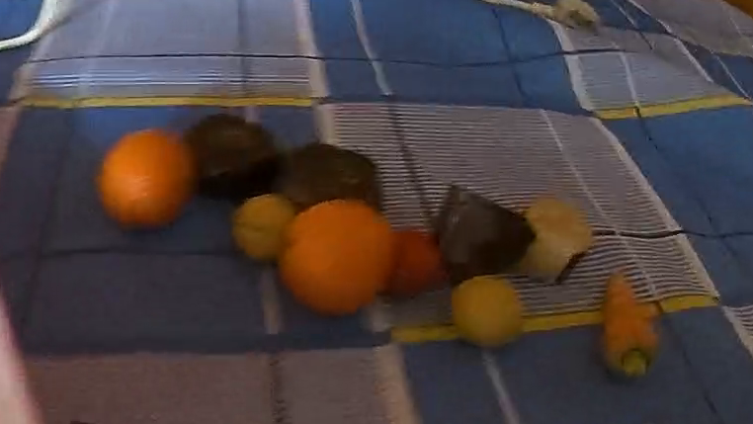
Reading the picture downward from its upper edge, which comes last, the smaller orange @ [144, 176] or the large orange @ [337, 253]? The large orange.
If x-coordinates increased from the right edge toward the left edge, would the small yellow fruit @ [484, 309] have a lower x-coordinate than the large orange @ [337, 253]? Yes.
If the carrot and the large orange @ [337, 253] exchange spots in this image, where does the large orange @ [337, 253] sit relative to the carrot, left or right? Right.
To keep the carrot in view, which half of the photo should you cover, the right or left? Left.
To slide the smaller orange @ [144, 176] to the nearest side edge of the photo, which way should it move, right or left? Left.
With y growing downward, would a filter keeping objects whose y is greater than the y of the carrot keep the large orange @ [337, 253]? No.
